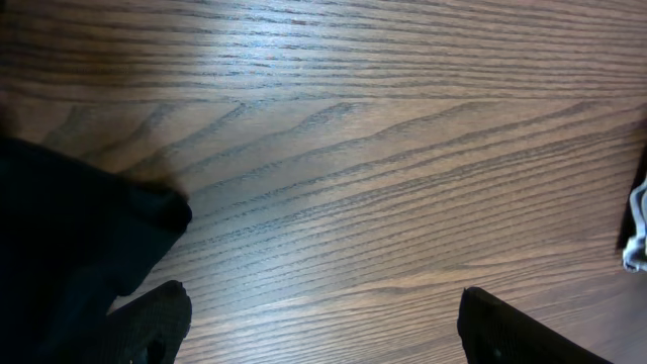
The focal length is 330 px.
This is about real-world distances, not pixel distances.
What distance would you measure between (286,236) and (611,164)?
268mm

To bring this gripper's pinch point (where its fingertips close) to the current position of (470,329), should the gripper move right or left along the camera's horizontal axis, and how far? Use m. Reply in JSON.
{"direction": "right", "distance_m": 0.040}

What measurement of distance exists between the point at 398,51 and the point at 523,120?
0.347ft

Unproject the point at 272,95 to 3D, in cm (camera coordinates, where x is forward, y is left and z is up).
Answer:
(15.3, 2.4, 4.1)

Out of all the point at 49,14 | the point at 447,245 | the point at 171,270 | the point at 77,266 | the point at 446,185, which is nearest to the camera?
the point at 49,14

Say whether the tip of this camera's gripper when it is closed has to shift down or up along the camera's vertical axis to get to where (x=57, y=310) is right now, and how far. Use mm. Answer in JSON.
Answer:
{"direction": "down", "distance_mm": 24}

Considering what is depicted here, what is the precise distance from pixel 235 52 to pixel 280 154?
5.1cm

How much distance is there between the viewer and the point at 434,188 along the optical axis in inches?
8.20

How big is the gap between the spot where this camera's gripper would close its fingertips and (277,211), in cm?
8.7

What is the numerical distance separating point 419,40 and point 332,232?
114 mm

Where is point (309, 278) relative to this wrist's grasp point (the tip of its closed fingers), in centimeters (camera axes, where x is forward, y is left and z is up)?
(10.7, 0.8, -2.5)

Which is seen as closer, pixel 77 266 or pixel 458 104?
pixel 77 266

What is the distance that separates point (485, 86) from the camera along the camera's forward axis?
192mm

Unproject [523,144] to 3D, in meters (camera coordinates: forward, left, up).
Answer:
(0.220, -0.134, 0.026)

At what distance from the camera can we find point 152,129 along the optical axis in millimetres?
142

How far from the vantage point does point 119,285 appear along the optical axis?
15.1 centimetres

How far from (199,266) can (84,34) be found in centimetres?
11.5

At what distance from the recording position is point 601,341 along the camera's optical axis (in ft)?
1.262

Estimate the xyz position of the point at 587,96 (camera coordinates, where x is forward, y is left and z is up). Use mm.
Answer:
(224, -181, 59)

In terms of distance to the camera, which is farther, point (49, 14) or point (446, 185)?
point (446, 185)

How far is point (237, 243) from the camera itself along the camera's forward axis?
17.6 centimetres

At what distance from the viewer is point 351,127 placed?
0.568 feet

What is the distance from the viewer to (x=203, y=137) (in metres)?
0.150

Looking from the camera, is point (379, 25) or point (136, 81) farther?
point (379, 25)

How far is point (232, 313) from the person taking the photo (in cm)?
19.2

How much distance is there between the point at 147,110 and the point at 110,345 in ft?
0.339

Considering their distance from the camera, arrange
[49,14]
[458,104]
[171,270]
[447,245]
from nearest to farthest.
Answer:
[49,14]
[171,270]
[458,104]
[447,245]
